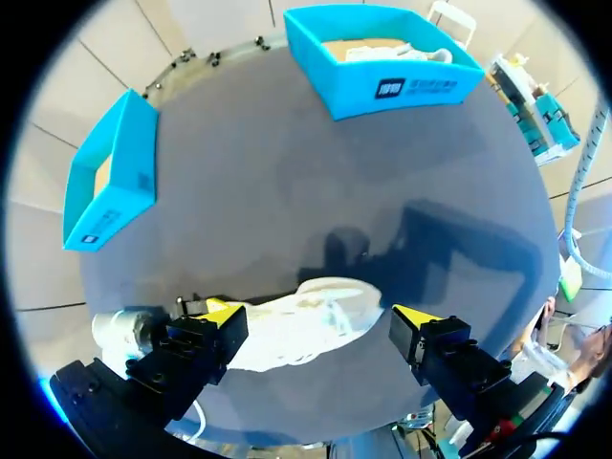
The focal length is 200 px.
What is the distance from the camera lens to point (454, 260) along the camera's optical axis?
0.311 metres

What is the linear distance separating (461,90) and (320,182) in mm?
408

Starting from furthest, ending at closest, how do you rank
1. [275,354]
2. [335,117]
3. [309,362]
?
1. [335,117]
2. [309,362]
3. [275,354]

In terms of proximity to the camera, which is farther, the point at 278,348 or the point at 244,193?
the point at 244,193

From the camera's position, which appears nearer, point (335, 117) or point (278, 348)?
point (278, 348)

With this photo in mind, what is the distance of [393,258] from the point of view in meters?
0.313

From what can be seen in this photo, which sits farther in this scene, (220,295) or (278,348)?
(220,295)

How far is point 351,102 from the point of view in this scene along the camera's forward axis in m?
0.292

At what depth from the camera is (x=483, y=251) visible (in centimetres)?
31.1

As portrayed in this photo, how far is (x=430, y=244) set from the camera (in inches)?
12.38

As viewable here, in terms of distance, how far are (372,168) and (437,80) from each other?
24.1 centimetres

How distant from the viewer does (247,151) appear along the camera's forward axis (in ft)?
1.089

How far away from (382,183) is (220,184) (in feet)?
0.946

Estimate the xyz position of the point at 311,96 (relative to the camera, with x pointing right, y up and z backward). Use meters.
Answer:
(-0.017, 0.286, -0.343)

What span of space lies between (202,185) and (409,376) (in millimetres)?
542

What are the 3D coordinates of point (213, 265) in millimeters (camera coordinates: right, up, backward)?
(-185, -52, -314)

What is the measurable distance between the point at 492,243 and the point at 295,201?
41.5 centimetres

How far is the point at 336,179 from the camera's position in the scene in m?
0.325

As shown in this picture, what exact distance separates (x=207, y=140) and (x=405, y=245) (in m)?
0.434

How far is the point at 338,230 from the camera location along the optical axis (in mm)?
318

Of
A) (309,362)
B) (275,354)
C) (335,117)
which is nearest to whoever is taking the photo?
(275,354)

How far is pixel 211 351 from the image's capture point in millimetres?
64

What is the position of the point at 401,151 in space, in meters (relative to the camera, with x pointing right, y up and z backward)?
(0.151, 0.155, -0.330)
